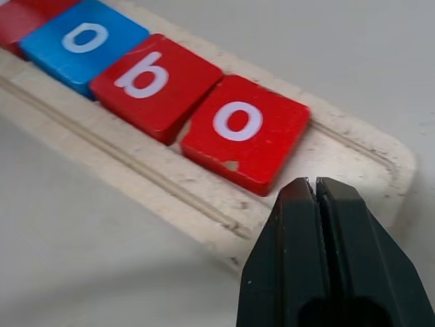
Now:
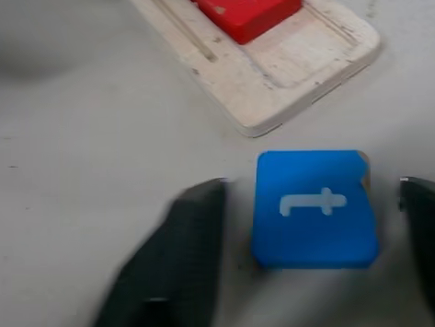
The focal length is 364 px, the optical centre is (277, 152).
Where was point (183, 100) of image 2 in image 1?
[49, 262]
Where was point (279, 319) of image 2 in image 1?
out of view
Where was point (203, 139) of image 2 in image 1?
out of view
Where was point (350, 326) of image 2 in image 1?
out of view
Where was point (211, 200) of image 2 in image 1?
on the gripper
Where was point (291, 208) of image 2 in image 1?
out of view
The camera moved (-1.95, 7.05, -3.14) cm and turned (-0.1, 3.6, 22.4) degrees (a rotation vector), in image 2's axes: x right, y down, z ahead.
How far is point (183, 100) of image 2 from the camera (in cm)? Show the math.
Match in image 1: (49, 262)
Lens distortion: small
Corrected for the turn = (49, 262) rotated by (0.1, -3.6, -22.4) degrees = (79, 351)
Parallax in y = 351 − 100 = 251 px
Pixels from centre = 351 − 152 = 199 px
Depth = (focal length × move down − pixels from centre × move ahead) / parallax = (364 × 7.05 − 199 × (-3.14)) / 251 = (2566.2 − (-624.86)) / 251 = 3191.06 / 251 = 12.7 cm
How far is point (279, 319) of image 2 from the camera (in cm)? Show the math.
Match in image 1: out of view, so can't triangulate
Depth ≈ 8.8 cm
